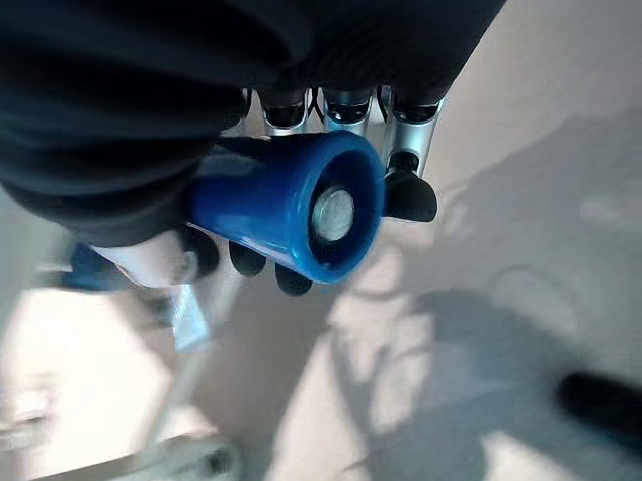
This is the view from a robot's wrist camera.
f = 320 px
the spot at pixel [300, 77] depth from viewpoint: 71 mm
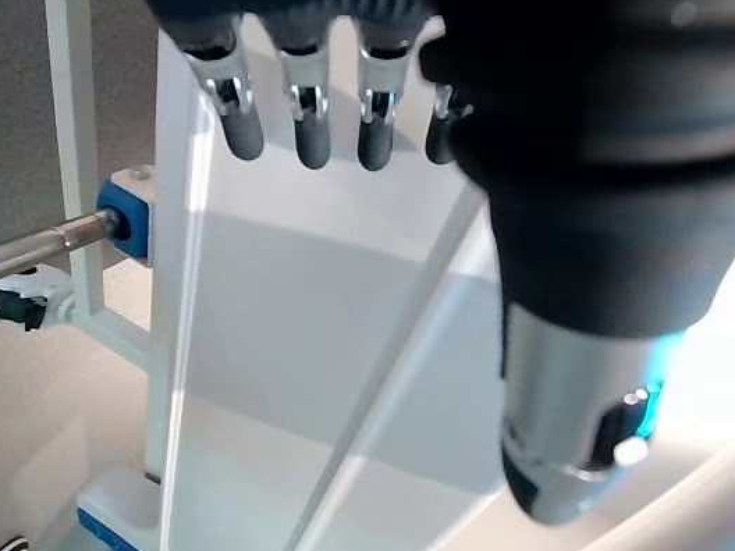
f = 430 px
the spot at pixel [409, 369] depth from viewpoint: 180 mm
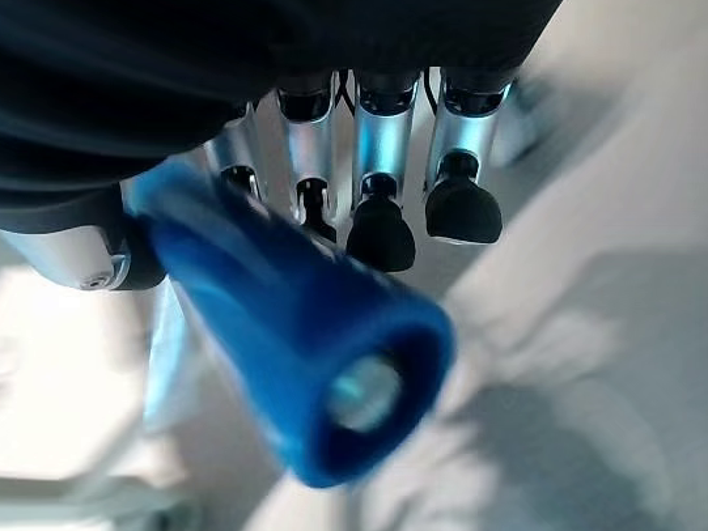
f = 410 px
the spot at pixel [75, 224] depth from viewpoint: 70 mm
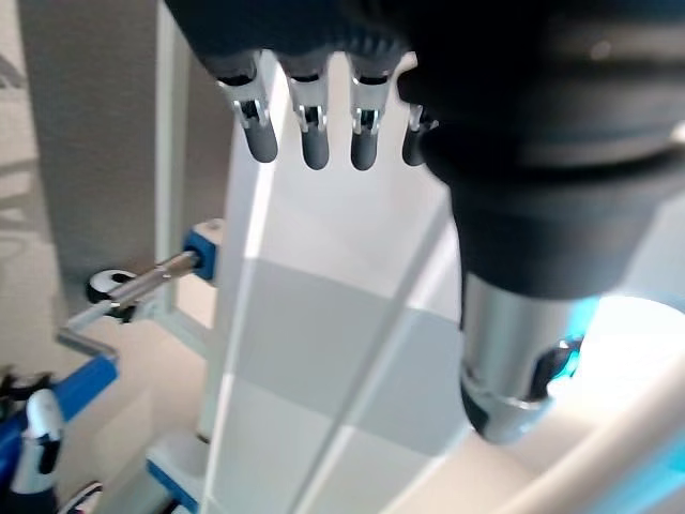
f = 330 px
the spot at pixel [466, 233] depth from viewpoint: 65 mm
